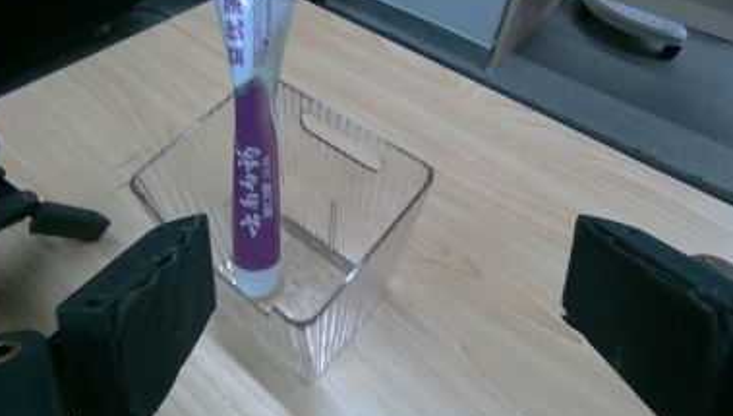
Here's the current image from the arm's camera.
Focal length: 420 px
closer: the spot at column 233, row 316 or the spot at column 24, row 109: The spot at column 233, row 316
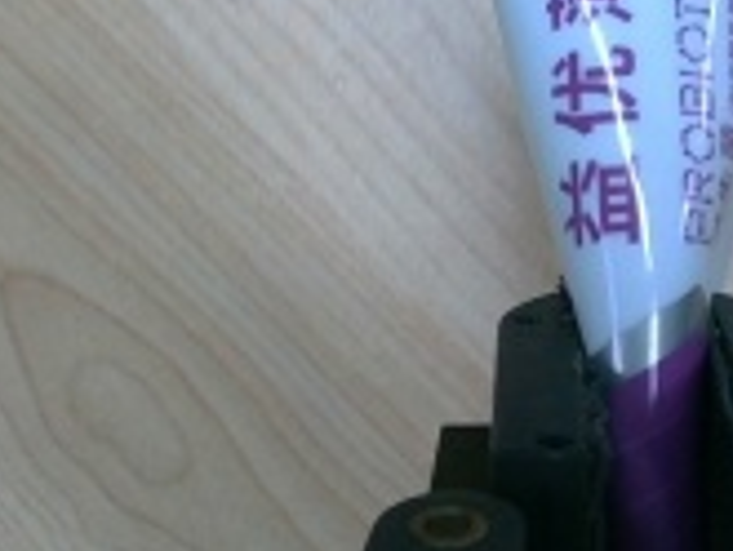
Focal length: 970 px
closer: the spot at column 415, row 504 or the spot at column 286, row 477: The spot at column 415, row 504
